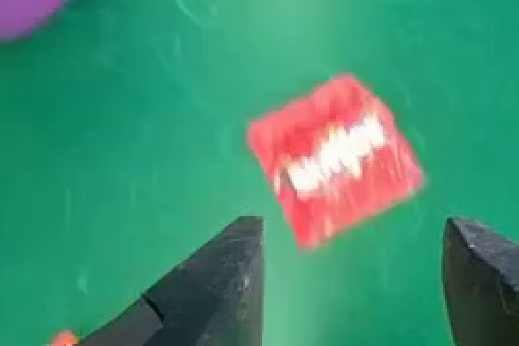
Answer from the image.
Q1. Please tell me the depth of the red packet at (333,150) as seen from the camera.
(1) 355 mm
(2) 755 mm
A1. (1)

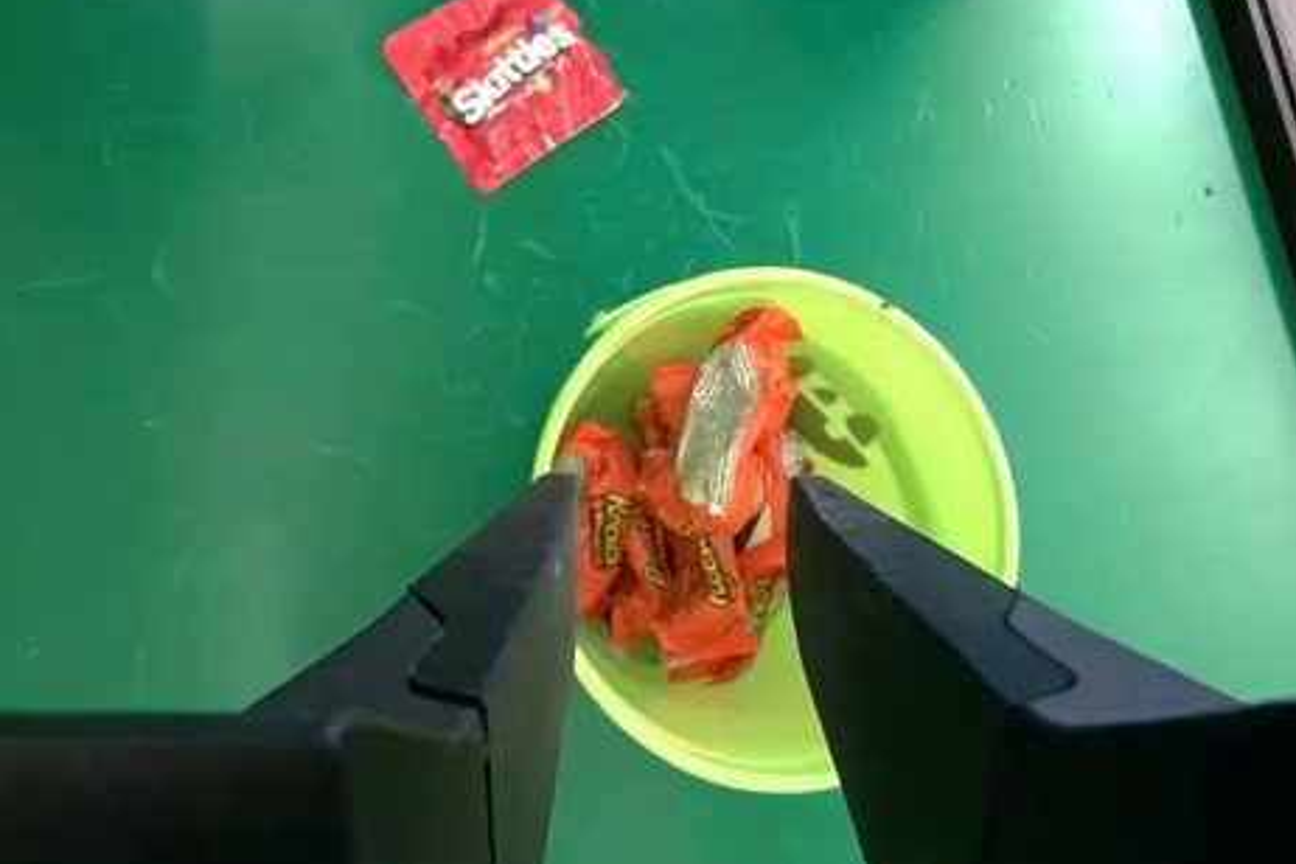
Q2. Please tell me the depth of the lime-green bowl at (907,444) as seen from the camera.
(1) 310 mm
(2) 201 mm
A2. (1)

